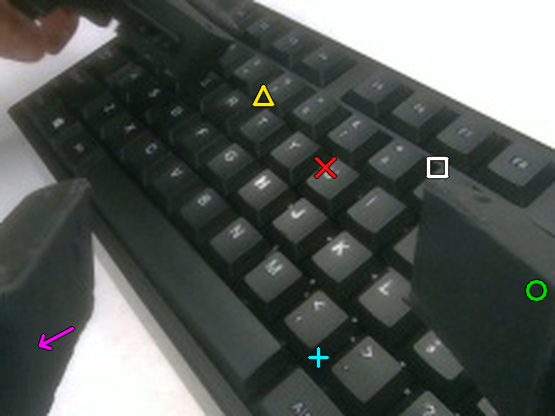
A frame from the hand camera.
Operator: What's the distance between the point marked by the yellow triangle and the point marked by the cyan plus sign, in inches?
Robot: roughly 4.2 in
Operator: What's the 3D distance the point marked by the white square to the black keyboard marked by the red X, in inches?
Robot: Around 1.4 in.
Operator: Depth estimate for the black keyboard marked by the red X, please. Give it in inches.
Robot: It's roughly 7.3 in from the lens.
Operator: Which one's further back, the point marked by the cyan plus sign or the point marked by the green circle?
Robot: The more distant is the point marked by the cyan plus sign.
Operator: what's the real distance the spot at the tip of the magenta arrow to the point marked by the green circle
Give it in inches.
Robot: 2.6 in or so.
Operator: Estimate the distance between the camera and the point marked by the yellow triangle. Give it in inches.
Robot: Its depth is about 8.4 in.
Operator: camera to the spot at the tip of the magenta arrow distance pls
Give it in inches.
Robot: It's about 2.8 in away.
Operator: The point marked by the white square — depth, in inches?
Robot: That's 7.1 in.
